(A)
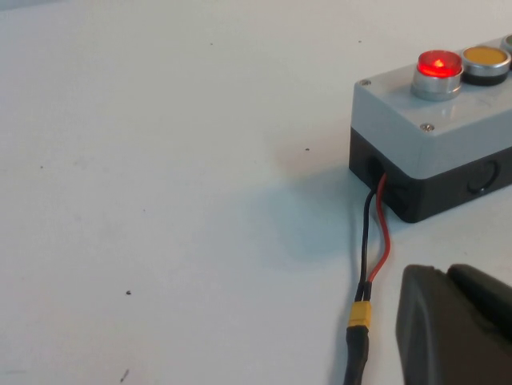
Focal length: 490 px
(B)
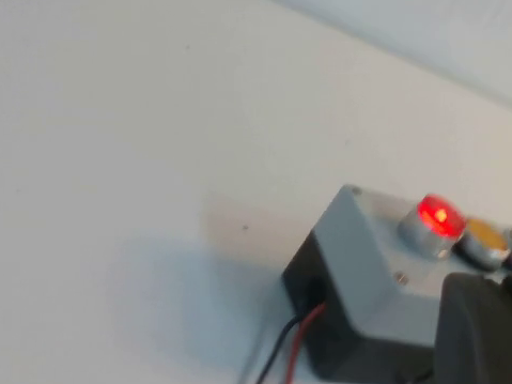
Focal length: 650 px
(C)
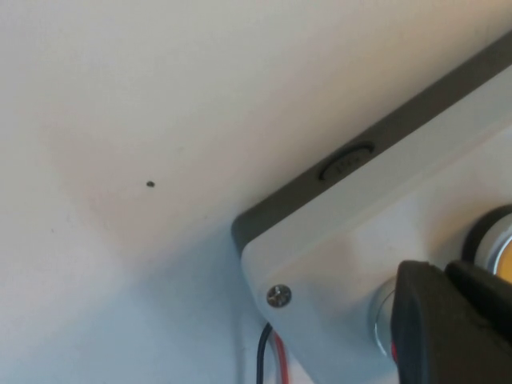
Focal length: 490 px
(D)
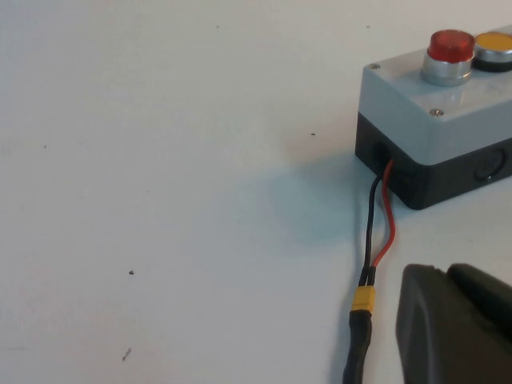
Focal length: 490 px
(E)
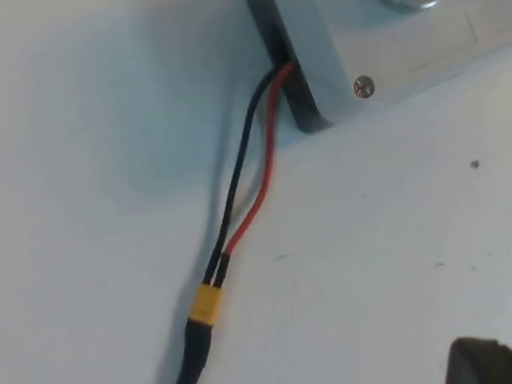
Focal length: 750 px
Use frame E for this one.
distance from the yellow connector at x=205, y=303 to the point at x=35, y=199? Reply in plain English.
The actual distance between the yellow connector at x=205, y=303 and the point at x=35, y=199 is close to 8.2 centimetres.
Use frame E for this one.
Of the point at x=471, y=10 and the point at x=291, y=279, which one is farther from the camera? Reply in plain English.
Ranking the point at x=291, y=279 and the point at x=471, y=10 by depth, the farther comes out as the point at x=291, y=279.
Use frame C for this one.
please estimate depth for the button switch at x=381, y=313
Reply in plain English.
The distance from the camera to the button switch at x=381, y=313 is 14.3 centimetres.
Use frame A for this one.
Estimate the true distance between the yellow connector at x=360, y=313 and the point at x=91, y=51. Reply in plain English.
A straight line from the yellow connector at x=360, y=313 to the point at x=91, y=51 would be 44.4 centimetres long.
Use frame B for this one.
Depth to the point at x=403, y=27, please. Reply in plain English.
Along the camera's viewing axis, the point at x=403, y=27 is 76.5 centimetres out.
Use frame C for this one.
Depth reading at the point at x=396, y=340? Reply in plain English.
The point at x=396, y=340 sits 11.7 centimetres from the camera.
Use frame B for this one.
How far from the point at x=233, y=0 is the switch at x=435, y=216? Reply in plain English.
The Euclidean distance from the switch at x=435, y=216 to the point at x=233, y=0 measures 44.3 centimetres.
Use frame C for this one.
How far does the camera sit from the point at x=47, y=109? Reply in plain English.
Along the camera's viewing axis, the point at x=47, y=109 is 18.7 centimetres out.
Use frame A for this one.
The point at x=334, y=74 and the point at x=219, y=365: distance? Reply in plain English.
From the point at x=334, y=74 to the point at x=219, y=365 it is 30.0 centimetres.
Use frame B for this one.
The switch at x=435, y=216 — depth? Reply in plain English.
The camera sees the switch at x=435, y=216 at a depth of 30.5 centimetres.
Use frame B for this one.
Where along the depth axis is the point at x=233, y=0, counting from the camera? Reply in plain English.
The distance between the lens and the point at x=233, y=0 is 67.9 centimetres.
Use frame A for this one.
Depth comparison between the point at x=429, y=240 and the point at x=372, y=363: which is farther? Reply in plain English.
Of the point at x=429, y=240 and the point at x=372, y=363, the camera is farther from the point at x=429, y=240.
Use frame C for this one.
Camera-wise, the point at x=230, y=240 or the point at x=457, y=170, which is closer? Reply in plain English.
Comparing the point at x=230, y=240 with the point at x=457, y=170, the nearer to the camera is the point at x=457, y=170.
